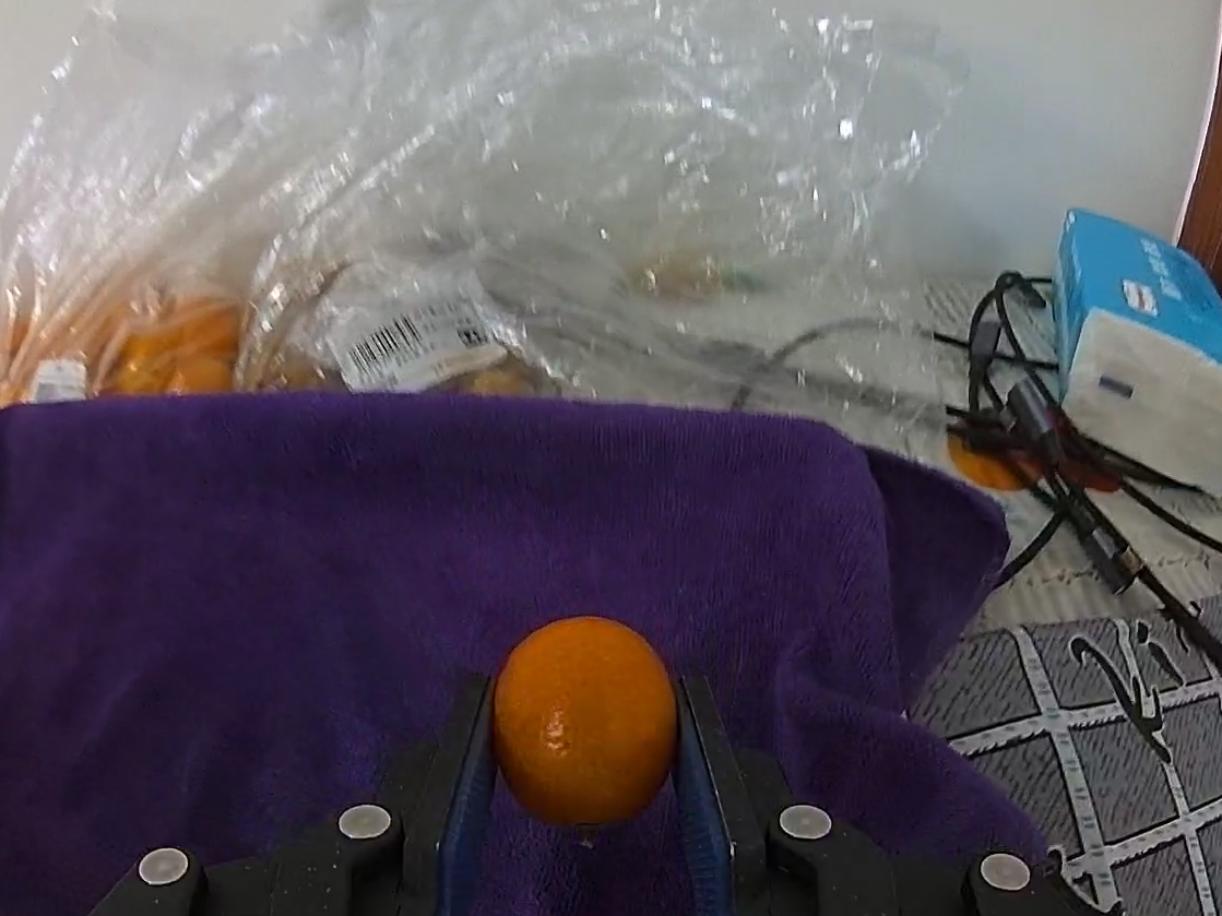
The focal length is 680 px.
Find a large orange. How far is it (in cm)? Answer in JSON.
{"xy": [585, 694], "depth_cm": 10.2}
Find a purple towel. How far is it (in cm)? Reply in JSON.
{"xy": [222, 601], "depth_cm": 17.8}
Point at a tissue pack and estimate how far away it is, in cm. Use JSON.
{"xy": [1131, 354], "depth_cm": 18.0}
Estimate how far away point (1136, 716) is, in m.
0.135
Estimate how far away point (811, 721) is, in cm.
12.3
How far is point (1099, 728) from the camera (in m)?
0.134
